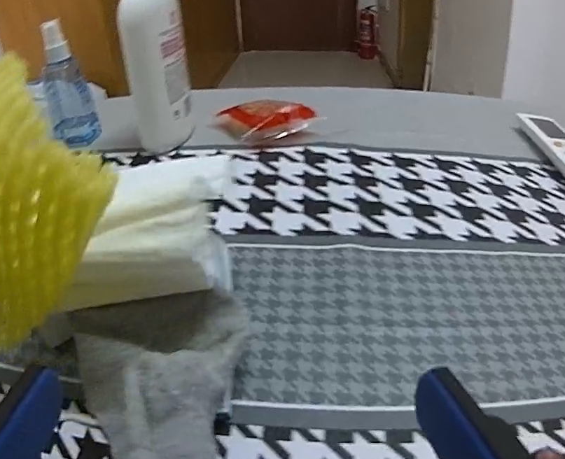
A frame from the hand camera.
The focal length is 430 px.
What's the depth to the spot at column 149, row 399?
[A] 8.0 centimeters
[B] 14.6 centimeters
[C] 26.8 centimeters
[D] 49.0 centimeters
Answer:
B
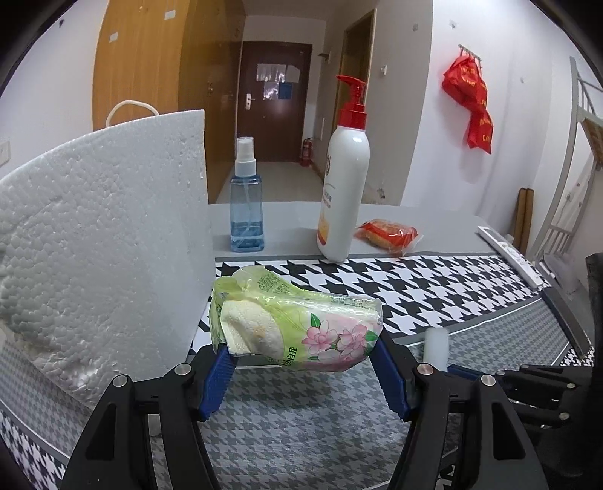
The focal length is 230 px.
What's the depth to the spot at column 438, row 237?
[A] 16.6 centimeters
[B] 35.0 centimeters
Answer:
B
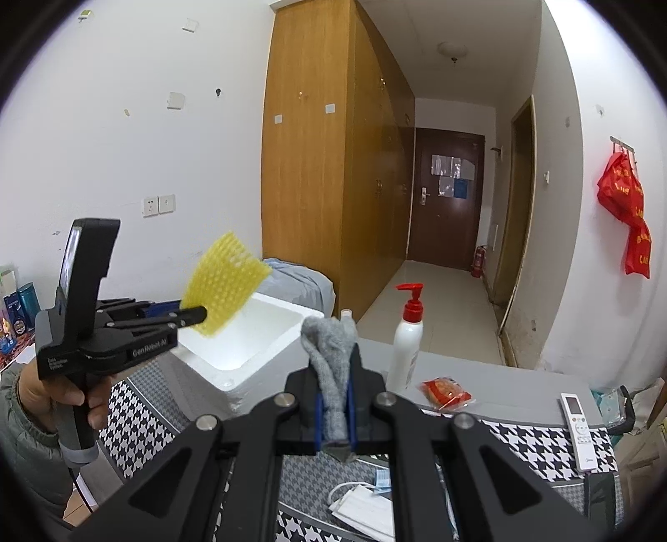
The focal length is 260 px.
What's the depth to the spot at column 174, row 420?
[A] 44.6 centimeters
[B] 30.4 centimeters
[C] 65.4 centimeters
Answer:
B
